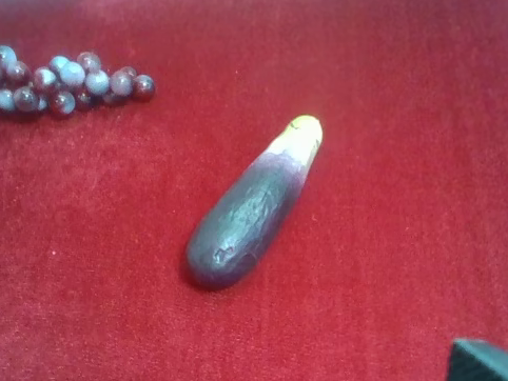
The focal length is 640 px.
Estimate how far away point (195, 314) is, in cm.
41.0
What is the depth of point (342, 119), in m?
0.49
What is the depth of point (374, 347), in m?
0.39
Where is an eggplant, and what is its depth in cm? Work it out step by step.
Location: (228, 243)
Edge pixels: (233, 184), (283, 220)
Span in pixels = sqrt((283 - 233)^2 + (220 - 184)^2) = 62 px
Physical span: about 4.0 cm
Depth = focal length * physical span / span in pixels = 640 * 4.0 / 62 = 41.3 cm
